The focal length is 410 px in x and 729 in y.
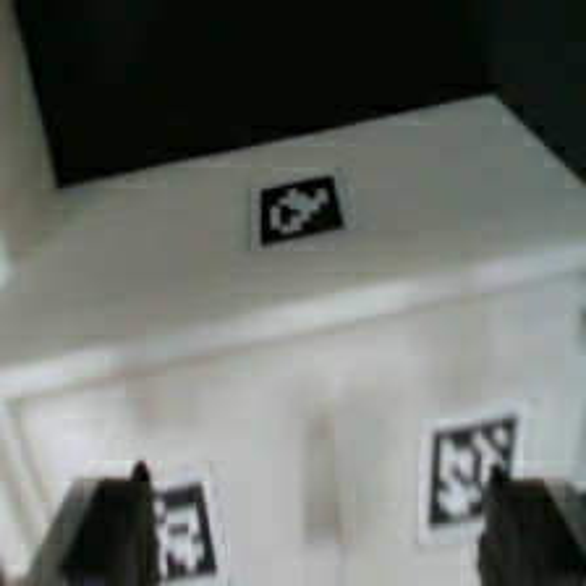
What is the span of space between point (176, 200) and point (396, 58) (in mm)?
69

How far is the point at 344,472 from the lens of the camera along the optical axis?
0.320 feet

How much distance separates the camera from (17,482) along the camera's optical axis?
93 mm

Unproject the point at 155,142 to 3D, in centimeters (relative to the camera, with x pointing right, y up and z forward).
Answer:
(-4.3, 2.5, 12.7)

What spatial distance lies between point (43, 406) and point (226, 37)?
0.234ft

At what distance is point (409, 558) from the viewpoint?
10.8 centimetres

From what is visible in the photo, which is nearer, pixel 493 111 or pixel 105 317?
pixel 105 317

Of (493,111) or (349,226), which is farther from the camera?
(493,111)

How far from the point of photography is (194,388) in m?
0.089

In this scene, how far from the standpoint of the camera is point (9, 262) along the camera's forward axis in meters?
0.105

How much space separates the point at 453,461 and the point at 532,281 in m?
0.030

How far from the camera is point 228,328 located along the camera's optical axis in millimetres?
84

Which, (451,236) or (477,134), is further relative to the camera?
(477,134)

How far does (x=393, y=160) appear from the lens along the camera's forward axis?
0.112 metres

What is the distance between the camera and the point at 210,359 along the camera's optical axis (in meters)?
0.087

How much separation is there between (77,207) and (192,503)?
61 mm

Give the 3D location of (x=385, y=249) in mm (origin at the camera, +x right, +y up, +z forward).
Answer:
(19, 5, 89)

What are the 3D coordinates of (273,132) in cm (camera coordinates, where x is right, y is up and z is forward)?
(-0.7, 2.7, 12.8)

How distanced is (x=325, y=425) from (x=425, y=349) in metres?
0.024

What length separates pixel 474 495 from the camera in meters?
0.103

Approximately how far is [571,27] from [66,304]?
147 millimetres
